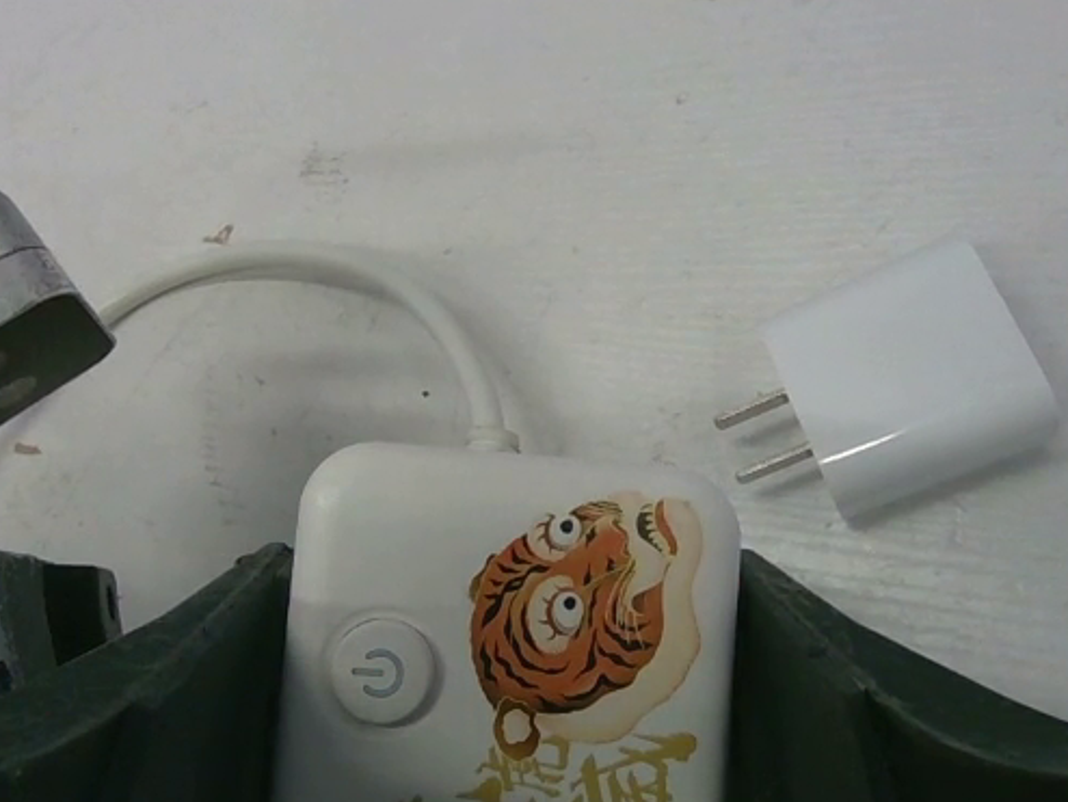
Consider two claims. First: the tiger sticker seen at 584,591 is farther from the lens than the small adapter seen at 922,398. Second: the small adapter seen at 922,398 is farther from the lens than the tiger sticker seen at 584,591. Which one is correct, the second claim or the first claim?
A) the first claim
B) the second claim
B
Would an on-camera flash light the small adapter seen at 922,398 more strongly than the tiger sticker seen at 584,591?
A) yes
B) no
B
Scanning upward from the bottom edge of the image, which of the tiger sticker seen at 584,591 or the small adapter seen at 922,398 do you hit last?
A) the tiger sticker
B) the small adapter
B
To approach the small adapter seen at 922,398 from the side away from the tiger sticker seen at 584,591, do I come in from the left or right, in the camera view?
A) right
B) left
A
If the small adapter seen at 922,398 started tipping sideways toward the tiger sticker seen at 584,591, which side of the small adapter seen at 922,398, left or right as the camera sees it, would need a brace?
A) left
B) right
A
